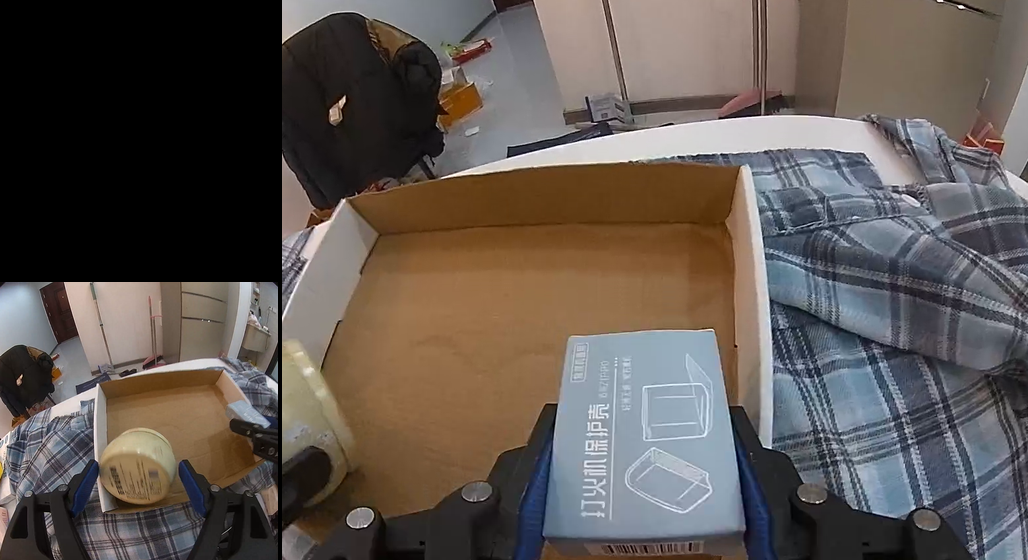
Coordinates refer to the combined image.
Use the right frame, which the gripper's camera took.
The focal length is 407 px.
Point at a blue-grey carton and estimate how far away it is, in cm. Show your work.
Location: (648, 438)
Edges: (553, 438), (732, 434)
Apparent size = sqrt((732 - 553)^2 + (438 - 434)^2) = 179 px
Real size: about 4.5 cm
Distance from the camera = focal length * real size / apparent size = 407 * 4.5 / 179 = 10.2 cm
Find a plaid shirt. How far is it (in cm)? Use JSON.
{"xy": [938, 332], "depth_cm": 14.1}
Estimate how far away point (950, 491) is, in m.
0.120
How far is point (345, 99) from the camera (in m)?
0.876
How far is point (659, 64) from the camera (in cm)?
131.4
